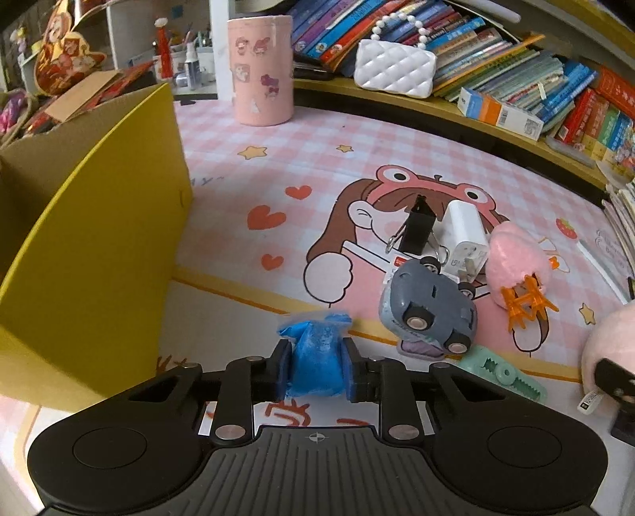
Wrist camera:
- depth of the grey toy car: 0.149 m
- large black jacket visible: N
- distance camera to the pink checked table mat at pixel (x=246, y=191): 0.284 m
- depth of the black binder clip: 0.217 m
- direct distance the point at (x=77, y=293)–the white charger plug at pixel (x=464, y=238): 0.228 m
